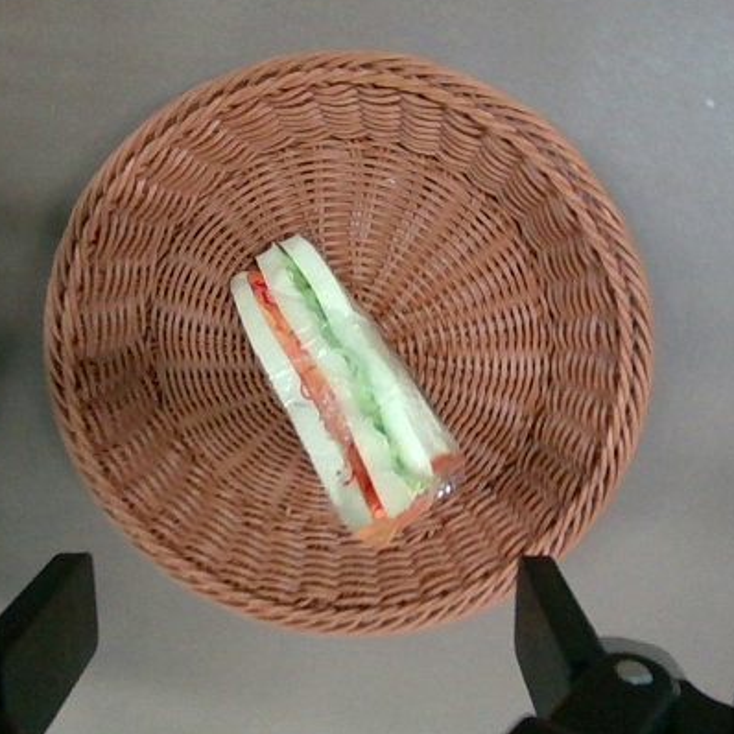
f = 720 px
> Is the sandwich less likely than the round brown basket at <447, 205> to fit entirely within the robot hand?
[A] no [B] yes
A
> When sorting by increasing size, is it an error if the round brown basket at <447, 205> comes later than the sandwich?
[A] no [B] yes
A
